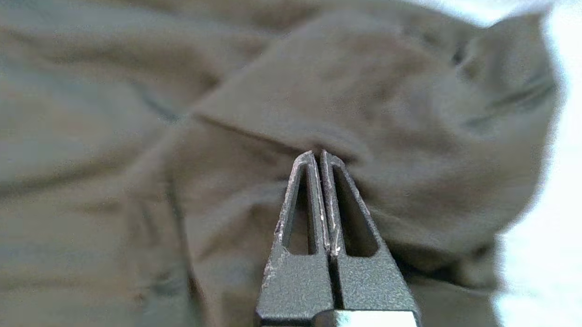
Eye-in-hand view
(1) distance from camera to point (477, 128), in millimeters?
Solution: The depth is 102 millimeters.
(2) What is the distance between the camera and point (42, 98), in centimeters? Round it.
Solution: It's about 15 centimeters away.
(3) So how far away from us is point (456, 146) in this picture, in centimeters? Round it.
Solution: Roughly 10 centimeters from the viewpoint.
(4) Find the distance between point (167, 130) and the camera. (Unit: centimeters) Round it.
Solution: Maybe 13 centimeters.
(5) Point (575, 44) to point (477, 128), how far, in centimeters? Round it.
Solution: 7 centimeters
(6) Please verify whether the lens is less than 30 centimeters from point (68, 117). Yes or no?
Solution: yes
